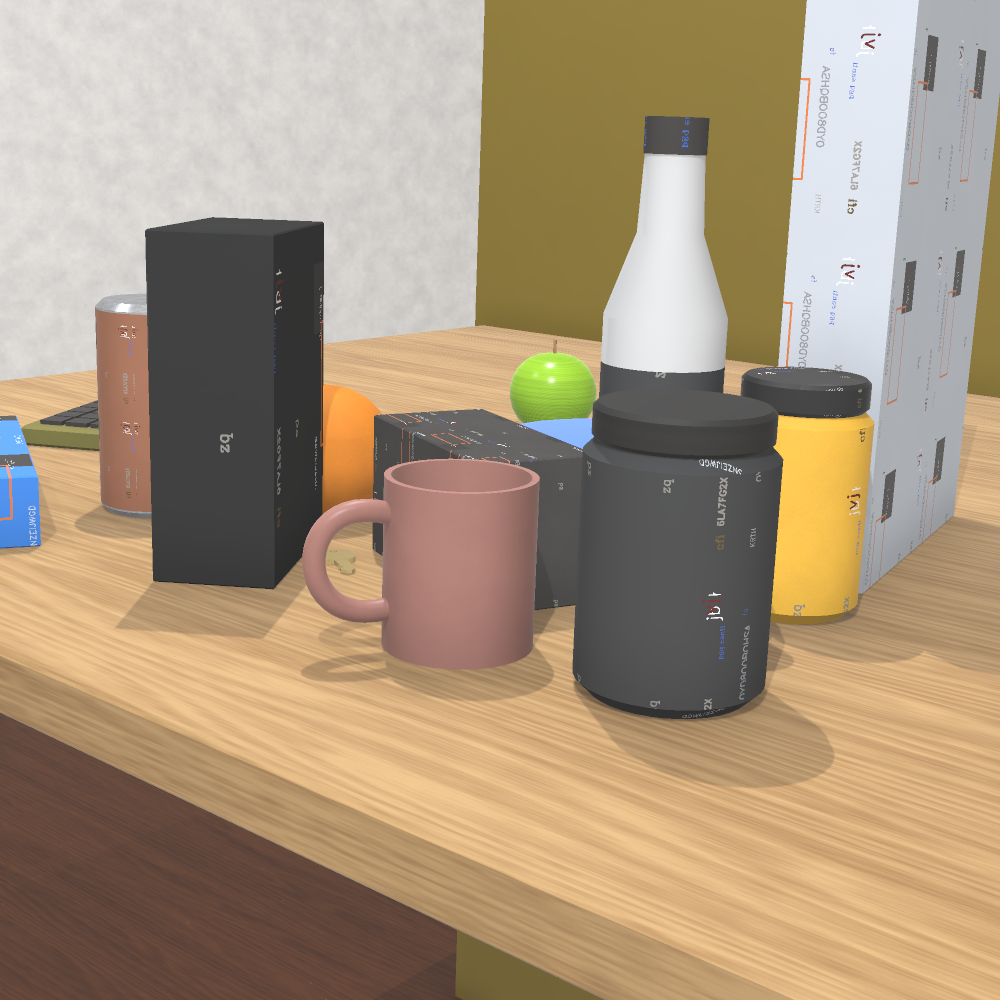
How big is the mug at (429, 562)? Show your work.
True span: about 9.9 cm
Endpoints: (302, 557), (535, 567)
Span in pixels = sqrt((535 - 302)^2 + (567 - 557)^2) = 233 px
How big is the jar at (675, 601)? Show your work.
True span: about 13.3 cm
Endpoints: (670, 718), (685, 390)
Span in pixels = sqrt((685 - 670)^2 + (718 - 390)^2) = 328 px
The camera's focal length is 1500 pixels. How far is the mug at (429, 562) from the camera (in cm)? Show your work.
Distance from the camera = focal length * true span / span in pixels = 1500 * 9.9 / 233 = 63.7 cm
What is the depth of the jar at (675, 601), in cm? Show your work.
Distance from the camera = focal length * true span / span in pixels = 1500 * 13.3 / 328 = 60.8 cm
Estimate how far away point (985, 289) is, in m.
1.367
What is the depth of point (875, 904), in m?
0.452
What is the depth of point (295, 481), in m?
0.767
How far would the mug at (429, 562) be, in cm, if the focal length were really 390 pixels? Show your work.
Distance from the camera = focal length * true span / span in pixels = 390 * 9.9 / 233 = 16.6 cm
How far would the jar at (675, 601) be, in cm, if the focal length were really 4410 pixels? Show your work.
Distance from the camera = focal length * true span / span in pixels = 4410 * 13.3 / 328 = 178.8 cm
